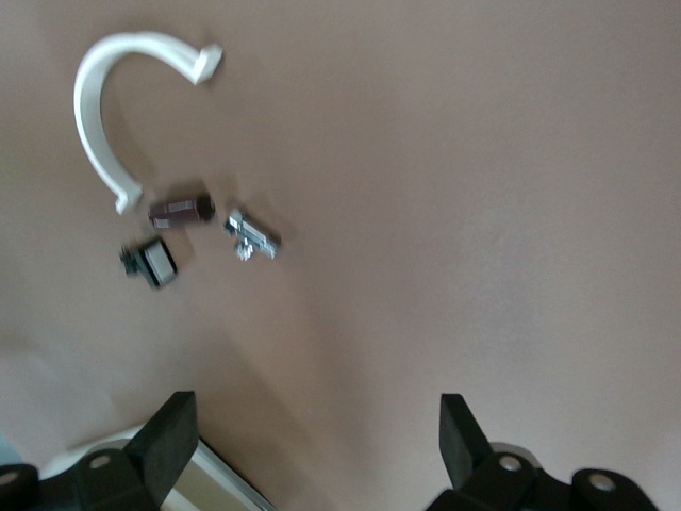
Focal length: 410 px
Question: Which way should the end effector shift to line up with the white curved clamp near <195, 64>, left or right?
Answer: left

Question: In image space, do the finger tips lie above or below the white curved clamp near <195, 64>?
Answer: below

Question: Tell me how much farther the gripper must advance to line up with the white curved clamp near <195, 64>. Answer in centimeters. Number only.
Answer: 19.0

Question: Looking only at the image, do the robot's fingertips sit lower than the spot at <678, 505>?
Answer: no

